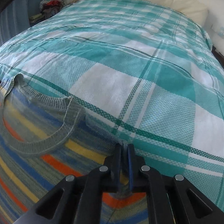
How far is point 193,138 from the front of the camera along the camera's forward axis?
0.334 feet

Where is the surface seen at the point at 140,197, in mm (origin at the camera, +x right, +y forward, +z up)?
(23, 72, -76)

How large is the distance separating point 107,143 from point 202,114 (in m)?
0.141

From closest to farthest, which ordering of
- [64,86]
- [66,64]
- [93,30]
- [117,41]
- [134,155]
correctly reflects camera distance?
[134,155] → [64,86] → [66,64] → [117,41] → [93,30]

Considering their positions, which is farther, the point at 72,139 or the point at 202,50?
the point at 202,50

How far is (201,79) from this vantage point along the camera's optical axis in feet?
0.568

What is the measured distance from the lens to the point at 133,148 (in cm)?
9.4

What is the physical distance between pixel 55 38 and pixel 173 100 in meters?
0.372

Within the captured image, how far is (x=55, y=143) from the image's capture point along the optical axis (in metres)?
0.099

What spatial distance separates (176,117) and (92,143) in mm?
104

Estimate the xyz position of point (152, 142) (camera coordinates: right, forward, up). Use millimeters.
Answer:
(41, 103, -31)

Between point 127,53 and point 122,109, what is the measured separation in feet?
0.448

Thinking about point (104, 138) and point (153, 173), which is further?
point (104, 138)

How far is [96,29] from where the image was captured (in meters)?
0.302

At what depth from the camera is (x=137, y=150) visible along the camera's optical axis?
9.9cm

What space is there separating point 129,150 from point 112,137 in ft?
0.071

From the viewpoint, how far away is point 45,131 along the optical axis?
0.104 m

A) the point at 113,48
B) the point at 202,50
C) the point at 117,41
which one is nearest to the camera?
the point at 113,48

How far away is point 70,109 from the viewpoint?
109 millimetres

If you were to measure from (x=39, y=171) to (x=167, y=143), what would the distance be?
0.466 ft

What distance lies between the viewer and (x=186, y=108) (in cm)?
12.5

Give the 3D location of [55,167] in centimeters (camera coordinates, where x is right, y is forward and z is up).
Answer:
(-5.9, 8.9, -5.4)

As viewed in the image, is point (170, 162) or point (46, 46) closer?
point (170, 162)
